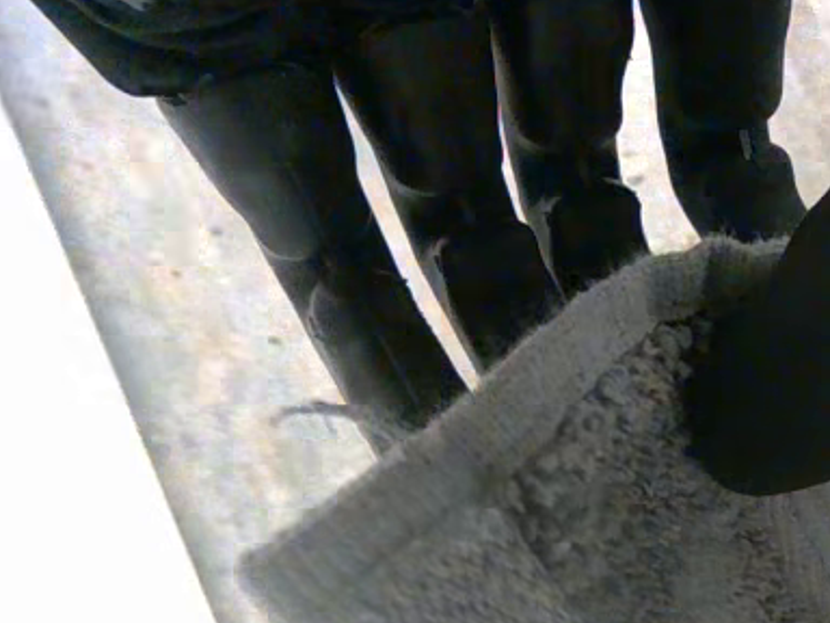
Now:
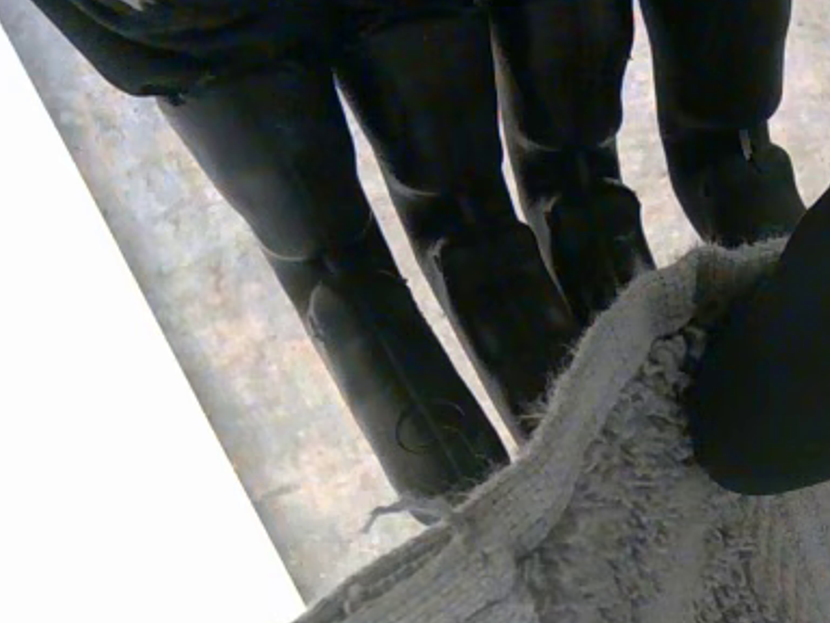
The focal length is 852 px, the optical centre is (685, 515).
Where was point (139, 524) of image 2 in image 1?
out of view
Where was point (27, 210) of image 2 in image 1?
[110, 521]
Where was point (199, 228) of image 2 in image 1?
[260, 528]
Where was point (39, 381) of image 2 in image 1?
out of view
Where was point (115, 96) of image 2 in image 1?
[199, 419]
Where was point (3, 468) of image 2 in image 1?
out of view
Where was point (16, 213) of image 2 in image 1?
[100, 524]
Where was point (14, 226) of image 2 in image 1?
[97, 536]
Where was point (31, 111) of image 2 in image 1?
[127, 436]
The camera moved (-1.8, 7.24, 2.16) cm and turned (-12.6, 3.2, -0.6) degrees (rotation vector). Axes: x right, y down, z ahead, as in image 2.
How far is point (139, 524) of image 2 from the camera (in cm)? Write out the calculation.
Same point in image 1: out of view, so can't triangulate
Depth by eye ≈ 61.6 cm
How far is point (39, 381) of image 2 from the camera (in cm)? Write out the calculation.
Same point in image 1: out of view, so can't triangulate
Depth by eye ≈ 58.4 cm
